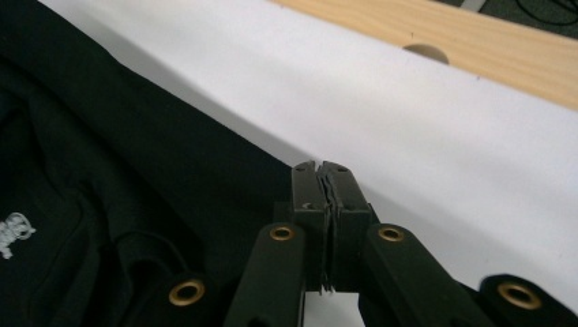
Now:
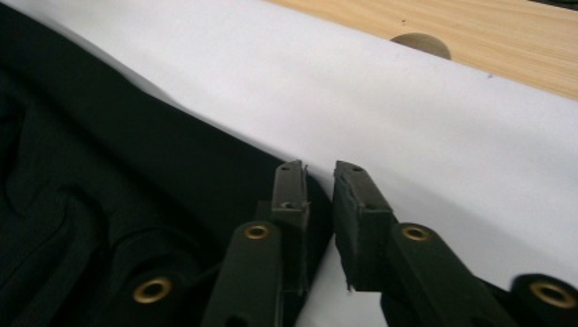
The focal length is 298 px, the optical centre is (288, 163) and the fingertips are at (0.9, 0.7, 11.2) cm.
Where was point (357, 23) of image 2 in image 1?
[374, 34]
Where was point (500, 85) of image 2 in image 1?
[486, 85]
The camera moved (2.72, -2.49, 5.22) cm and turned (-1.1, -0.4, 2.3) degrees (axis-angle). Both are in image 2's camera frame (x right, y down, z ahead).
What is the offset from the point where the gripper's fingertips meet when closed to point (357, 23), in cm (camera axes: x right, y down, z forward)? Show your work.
Same point in image 1: (374, 34)
Lens distortion: small
With the camera's turn undone = (374, 34) rotated by (1.1, 0.4, -2.3) degrees = (372, 23)
Shift in x = 372 − 357 = 15 px
Pixels from centre = 372 − 288 = 84 px
Depth = (focal length × move right − pixels from centre × move ahead) ÷ shift = (298 × 2.72 − 84 × 5.22) ÷ 15 = (810.56 − 438.48) ÷ 15 = 372.08 ÷ 15 = 24.8 cm
Right of the camera = (x − centre x) × depth ÷ focal length = (357 − 288) × 24.8 ÷ 298 = 5.7 cm
Down from the camera = (y − centre y) × depth ÷ focal length = (23 − 163) × 24.8 ÷ 298 = -11.7 cm
From the fingertips = (right, down, depth) − fingertips = (5.7, -11.7, 24.8) − (0.9, 0.7, 11.2) = (4.8, -12.4, 13.6) cm
Would the fingertips close on that exact spot? no
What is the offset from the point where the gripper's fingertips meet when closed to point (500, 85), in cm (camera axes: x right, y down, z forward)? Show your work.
Same point in image 1: (486, 85)
Lens distortion: small
With the camera's turn undone = (486, 85) rotated by (1.1, 0.4, -2.3) degrees = (487, 70)
Shift in y = 70 − 85 = -15 px
Pixels from centre = 70 − 163 = -93 px
Depth = (focal length × move down − pixels from centre × move ahead) ÷ shift = (298 × (-2.49) − (-93) × 5.22) ÷ (-15) = (-742.02 − (-485.46)) ÷ (-15) = -256.56 ÷ (-15) = 17.1 cm
Right of the camera ≈ 12.3 cm
Down from the camera ≈ -4.6 cm
From the fingertips = (right, down, depth) − fingertips = (12.3, -4.6, 17.1) − (0.9, 0.7, 11.2) = (11.4, -5.3, 5.9) cm
Would the fingertips close on that exact spot? no
